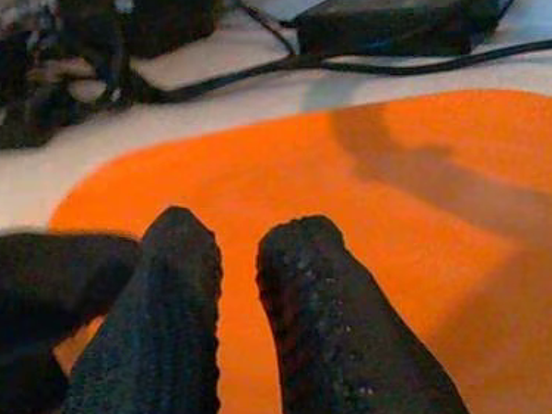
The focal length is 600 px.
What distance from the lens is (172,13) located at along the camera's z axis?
52.6cm

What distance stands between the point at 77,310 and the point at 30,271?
14mm

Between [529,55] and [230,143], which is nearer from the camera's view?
[230,143]

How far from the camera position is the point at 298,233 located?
94mm

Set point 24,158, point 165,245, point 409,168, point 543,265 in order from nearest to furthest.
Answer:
point 165,245, point 543,265, point 409,168, point 24,158

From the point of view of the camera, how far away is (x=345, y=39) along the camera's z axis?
17.05 inches

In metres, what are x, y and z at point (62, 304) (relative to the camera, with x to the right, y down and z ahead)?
(-0.048, 0.022, 0.128)

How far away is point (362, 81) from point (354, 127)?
0.10 m

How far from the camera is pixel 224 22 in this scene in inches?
22.26

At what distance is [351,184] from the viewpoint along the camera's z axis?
26.2 centimetres

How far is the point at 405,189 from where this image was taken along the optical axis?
251 millimetres

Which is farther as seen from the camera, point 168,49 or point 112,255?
point 168,49

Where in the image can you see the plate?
(437, 271)

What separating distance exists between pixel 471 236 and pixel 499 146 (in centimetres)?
6.2

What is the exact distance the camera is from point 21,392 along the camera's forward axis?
16.9 cm

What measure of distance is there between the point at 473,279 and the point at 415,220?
40mm

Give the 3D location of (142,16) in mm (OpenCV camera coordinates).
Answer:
(-119, -168, 508)

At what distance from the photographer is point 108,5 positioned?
517 millimetres
